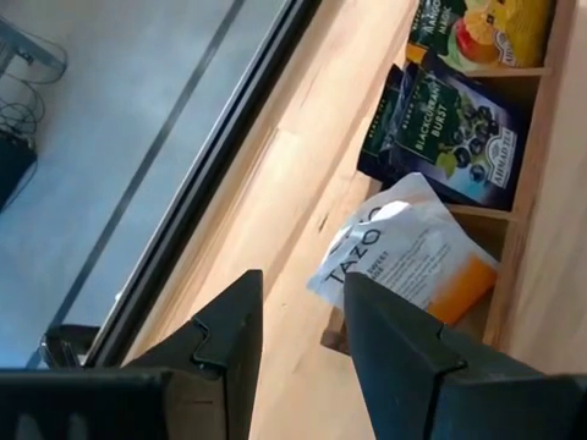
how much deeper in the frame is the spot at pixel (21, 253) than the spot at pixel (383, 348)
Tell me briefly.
Close to 199.6 centimeters.
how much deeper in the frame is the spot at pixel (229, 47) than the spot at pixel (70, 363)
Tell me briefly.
Close to 151.4 centimeters.
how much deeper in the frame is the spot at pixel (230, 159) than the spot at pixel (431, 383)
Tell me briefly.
Close to 28.4 centimeters.
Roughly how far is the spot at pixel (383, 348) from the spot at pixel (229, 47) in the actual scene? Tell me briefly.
~196.4 centimeters
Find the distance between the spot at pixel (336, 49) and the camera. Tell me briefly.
About 33.5 centimeters.
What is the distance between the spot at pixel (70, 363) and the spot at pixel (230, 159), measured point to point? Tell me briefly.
approx 21.8 centimeters
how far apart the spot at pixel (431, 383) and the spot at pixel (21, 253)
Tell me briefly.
Just about 252.1 centimeters.
